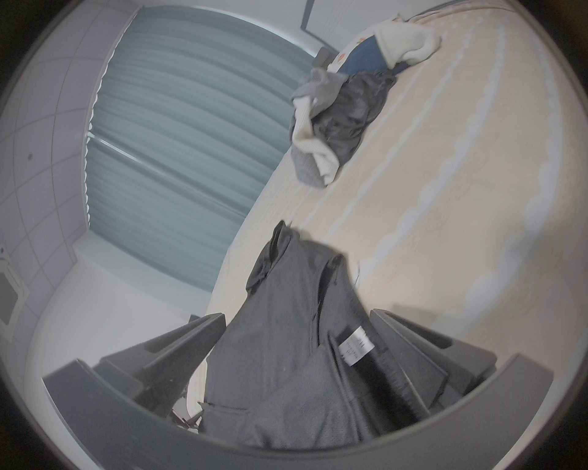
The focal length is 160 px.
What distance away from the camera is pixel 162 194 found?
1445mm

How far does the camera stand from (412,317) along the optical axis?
0.263ft

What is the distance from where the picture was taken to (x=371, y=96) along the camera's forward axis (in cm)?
22.5

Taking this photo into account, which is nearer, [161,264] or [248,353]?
[248,353]

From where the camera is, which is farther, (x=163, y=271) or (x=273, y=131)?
(x=163, y=271)

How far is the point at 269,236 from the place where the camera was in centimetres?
43.8

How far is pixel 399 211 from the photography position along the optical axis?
12.4cm

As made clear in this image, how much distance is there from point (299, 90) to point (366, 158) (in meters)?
0.184

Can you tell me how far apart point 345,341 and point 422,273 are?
3.04 inches

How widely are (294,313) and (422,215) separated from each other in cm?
17.0

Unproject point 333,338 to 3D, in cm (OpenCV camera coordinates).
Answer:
(3.4, 8.8, 11.9)

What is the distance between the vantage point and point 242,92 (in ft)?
3.557

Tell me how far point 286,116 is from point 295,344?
1.646m

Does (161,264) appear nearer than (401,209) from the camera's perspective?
No

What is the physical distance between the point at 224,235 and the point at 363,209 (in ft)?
6.241

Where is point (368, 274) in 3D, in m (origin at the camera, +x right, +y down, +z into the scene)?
(0.065, 0.033, 0.127)

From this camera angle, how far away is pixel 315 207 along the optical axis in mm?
272

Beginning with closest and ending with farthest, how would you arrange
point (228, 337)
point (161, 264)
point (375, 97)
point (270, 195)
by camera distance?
point (375, 97), point (228, 337), point (270, 195), point (161, 264)

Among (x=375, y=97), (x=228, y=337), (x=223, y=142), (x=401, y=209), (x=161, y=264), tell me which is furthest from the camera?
(x=161, y=264)

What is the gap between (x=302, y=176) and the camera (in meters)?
0.318

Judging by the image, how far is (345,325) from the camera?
0.120 m

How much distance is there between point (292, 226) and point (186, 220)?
1.850 m

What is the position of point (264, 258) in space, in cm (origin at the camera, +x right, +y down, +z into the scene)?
(-6.0, 4.7, 31.9)
